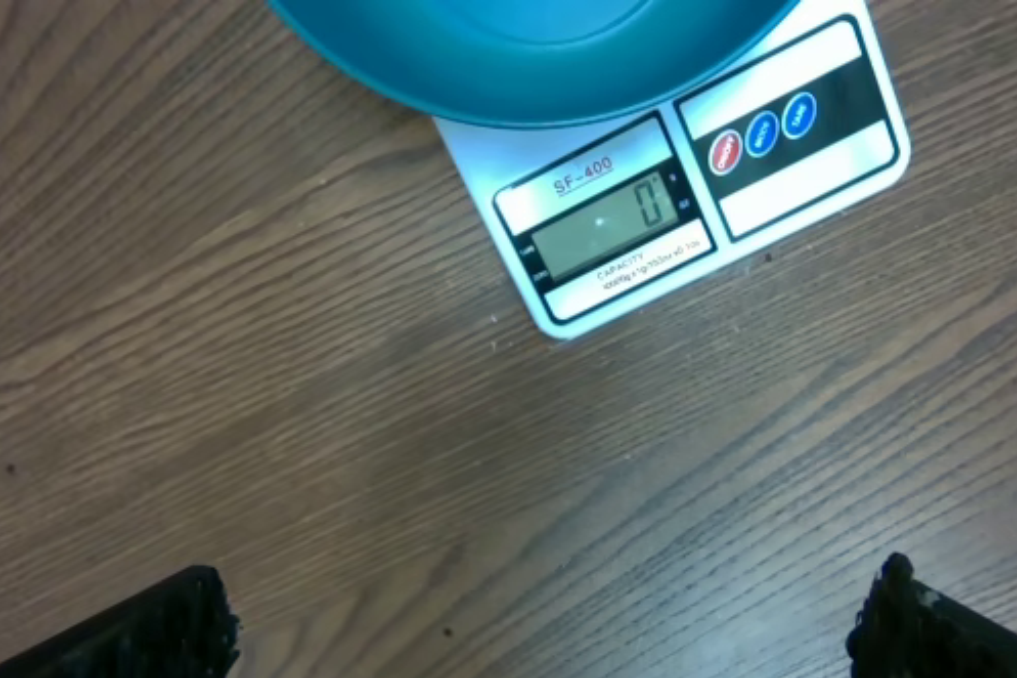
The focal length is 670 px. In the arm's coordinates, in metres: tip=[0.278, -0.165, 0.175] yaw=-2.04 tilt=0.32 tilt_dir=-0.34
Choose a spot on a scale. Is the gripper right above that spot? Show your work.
Scale: at (629, 201)
Where the gripper would land: (572, 388)
Gap right in the image ≈ 0.021 m
Gap up in the image ≈ 0.074 m
Image right, in the arm's axes = (cos(yaw), sin(yaw)) = (cos(-2.04), sin(-2.04)) = (-0.452, -0.892)
Image up, in the arm's axes = (-sin(yaw), cos(yaw)) = (0.892, -0.452)
Move = gap right * image right + gap up * image up = 0.021 * (-0.452, -0.892) + 0.074 * (0.892, -0.452) = (0.057, -0.052) m
New position = tip + move = (0.278, -0.165) + (0.057, -0.052) = (0.335, -0.217) m
Distance to move = sqrt(0.057^2 + (-0.052)^2) = 0.077 m
Lined up (within 0.02 m)? 0.077 >= 0.02, so no
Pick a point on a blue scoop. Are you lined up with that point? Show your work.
Blue scoop: at (494, 62)
Where the gripper would land: (572, 388)
Gap right in the image ≈ -0.027 m
Gap up in the image ≈ 0.117 m
Image right, in the arm's axes = (cos(yaw), sin(yaw)) = (cos(-2.04), sin(-2.04)) = (-0.452, -0.892)
Image up, in the arm's axes = (-sin(yaw), cos(yaw)) = (0.892, -0.452)
Move = gap right * image right + gap up * image up = -0.027 * (-0.452, -0.892) + 0.117 * (0.892, -0.452) = (0.117, -0.029) m
New position = tip + move = (0.278, -0.165) + (0.117, -0.029) = (0.395, -0.194) m
Distance to move = sqrt(0.117^2 + (-0.029)^2) = 0.121 m
Lined up (within 0.02 m)? 0.121 >= 0.02, so no
